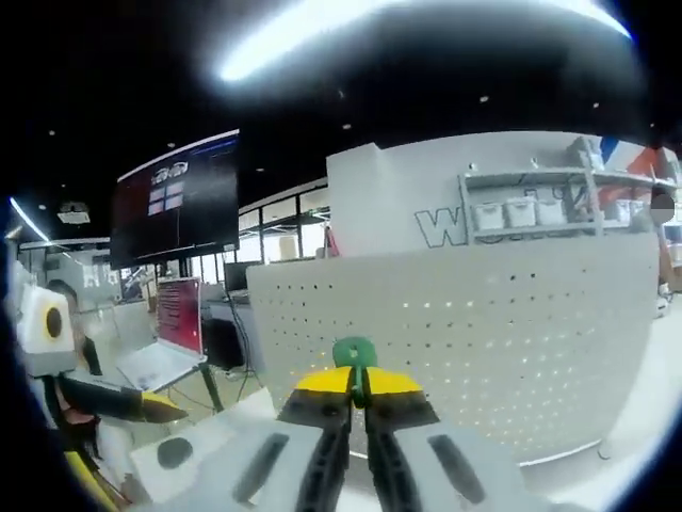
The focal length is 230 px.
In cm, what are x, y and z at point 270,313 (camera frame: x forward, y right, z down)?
(36.8, -14.7, 9.0)

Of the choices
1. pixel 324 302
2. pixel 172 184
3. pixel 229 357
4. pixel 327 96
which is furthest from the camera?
pixel 229 357

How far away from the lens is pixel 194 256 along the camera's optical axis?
1.697ft

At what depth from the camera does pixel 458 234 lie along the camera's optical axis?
2447mm

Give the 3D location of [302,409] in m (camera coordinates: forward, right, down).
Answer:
(0.063, -0.018, 0.050)

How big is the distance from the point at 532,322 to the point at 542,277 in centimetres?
5.3

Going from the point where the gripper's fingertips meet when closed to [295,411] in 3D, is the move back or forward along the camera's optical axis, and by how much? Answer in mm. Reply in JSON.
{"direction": "back", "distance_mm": 66}

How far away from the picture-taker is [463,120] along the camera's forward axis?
213.5 cm

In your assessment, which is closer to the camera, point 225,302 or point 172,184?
point 172,184

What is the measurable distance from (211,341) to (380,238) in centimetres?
236.6

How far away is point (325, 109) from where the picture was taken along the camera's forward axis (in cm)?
207.3

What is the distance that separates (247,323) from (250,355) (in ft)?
1.313

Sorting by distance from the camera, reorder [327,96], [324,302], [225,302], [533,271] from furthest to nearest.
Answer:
[225,302], [327,96], [324,302], [533,271]

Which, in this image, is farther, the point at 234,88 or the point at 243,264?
the point at 243,264

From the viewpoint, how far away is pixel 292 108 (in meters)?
1.980

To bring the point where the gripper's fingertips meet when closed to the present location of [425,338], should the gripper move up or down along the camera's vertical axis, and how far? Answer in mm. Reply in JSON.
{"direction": "down", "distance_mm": 38}

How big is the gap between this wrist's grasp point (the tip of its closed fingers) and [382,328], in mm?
154

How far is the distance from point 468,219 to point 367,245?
1297 mm

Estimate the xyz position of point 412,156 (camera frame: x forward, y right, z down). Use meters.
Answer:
(2.608, 0.749, -1.355)

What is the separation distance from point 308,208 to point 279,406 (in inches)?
153.68

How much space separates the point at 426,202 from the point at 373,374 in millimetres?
2758

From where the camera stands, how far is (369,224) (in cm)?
274.9

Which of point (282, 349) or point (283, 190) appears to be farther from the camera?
point (283, 190)

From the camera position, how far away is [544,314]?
186 mm

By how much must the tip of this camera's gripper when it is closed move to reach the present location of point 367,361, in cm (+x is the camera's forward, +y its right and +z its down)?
(-1.2, -0.4, -0.1)

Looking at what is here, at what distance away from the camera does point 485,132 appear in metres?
2.142

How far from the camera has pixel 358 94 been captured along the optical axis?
6.152 ft
